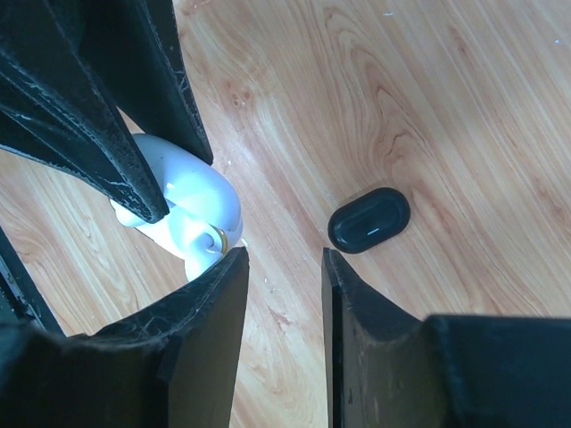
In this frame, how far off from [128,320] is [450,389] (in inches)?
2.78

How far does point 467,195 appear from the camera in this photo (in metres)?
0.300

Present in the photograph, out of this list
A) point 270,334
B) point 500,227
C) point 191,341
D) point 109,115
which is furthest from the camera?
point 270,334

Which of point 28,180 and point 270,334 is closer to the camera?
point 270,334

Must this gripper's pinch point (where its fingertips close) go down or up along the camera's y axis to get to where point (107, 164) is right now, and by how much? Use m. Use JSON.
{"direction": "up", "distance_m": 0.032}

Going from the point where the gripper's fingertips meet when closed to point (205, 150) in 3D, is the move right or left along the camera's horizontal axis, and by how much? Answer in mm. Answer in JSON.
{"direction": "left", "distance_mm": 26}

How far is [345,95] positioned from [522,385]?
0.302m

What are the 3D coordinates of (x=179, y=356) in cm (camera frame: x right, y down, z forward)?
(-1.9, 2.5, 6.8)

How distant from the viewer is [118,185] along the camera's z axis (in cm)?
12.2

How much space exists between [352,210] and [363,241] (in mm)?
25

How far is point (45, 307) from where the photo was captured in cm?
39.0

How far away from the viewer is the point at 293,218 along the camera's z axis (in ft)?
1.077

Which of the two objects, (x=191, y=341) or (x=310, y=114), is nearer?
(x=191, y=341)

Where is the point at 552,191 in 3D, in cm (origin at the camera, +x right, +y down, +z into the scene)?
(20.6, -1.8, 28.8)

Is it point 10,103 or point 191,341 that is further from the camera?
point 10,103

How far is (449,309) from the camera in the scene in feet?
1.023

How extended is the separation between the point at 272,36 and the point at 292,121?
0.072 meters

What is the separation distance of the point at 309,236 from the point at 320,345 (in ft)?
0.319

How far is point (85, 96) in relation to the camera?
91mm

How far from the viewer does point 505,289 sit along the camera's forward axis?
0.302 m

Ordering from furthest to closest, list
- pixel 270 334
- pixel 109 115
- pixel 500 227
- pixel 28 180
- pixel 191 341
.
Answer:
pixel 28 180
pixel 270 334
pixel 500 227
pixel 109 115
pixel 191 341

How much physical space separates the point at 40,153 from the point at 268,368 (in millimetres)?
285

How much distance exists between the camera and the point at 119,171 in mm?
112

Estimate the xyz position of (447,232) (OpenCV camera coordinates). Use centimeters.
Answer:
(13.1, 1.5, 30.6)

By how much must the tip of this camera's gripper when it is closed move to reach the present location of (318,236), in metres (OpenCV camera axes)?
(0.030, 0.002, 0.177)

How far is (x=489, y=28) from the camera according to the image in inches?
11.18

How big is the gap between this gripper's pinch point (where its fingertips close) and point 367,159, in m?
0.187
